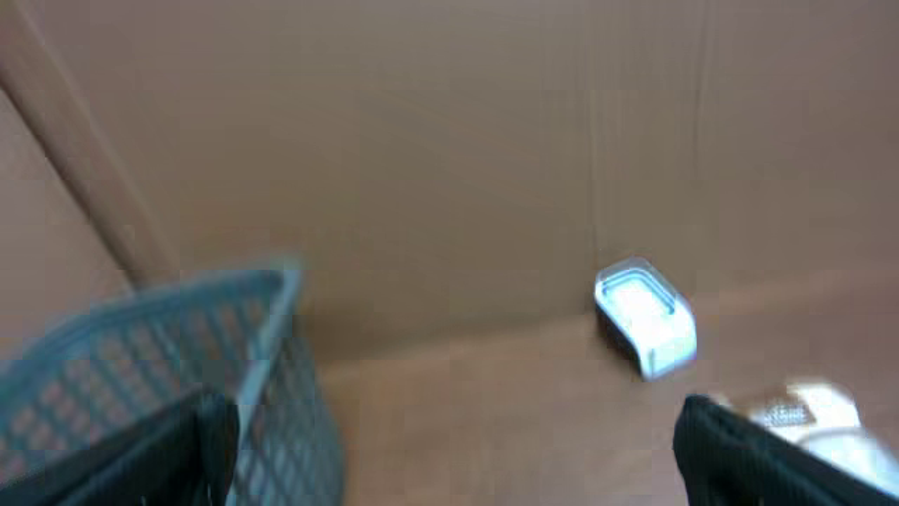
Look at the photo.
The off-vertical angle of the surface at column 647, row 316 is 69 deg.
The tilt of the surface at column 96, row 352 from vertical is 5 deg.
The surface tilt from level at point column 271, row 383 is 85 deg.
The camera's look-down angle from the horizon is 27 deg.
